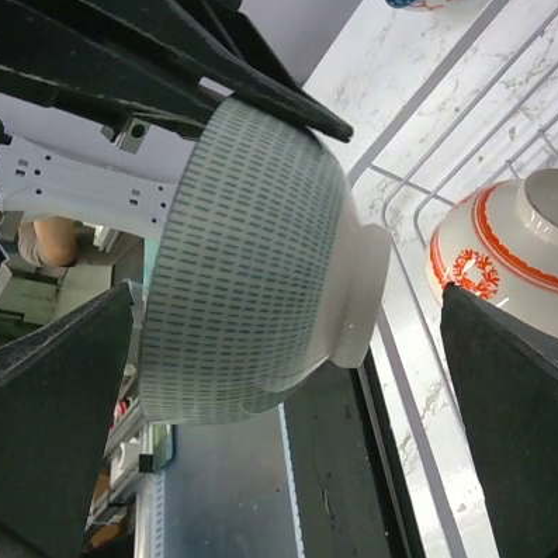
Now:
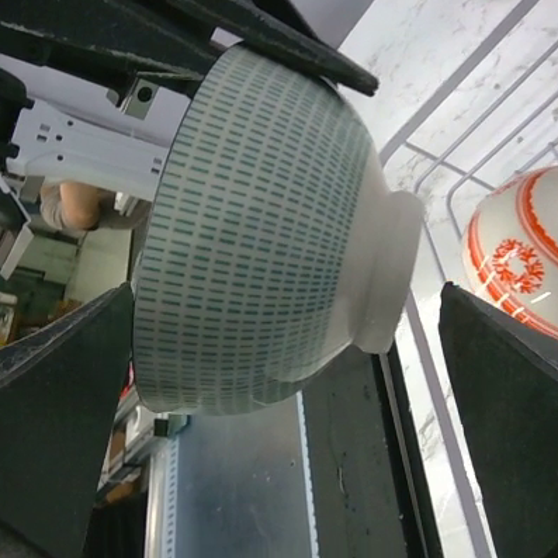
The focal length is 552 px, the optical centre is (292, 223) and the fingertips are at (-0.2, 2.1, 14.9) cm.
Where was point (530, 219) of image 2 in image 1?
[485, 230]
